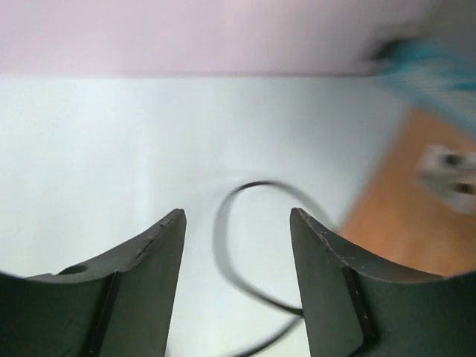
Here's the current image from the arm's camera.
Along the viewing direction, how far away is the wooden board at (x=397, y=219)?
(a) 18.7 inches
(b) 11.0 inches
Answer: a
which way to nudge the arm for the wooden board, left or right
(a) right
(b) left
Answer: a
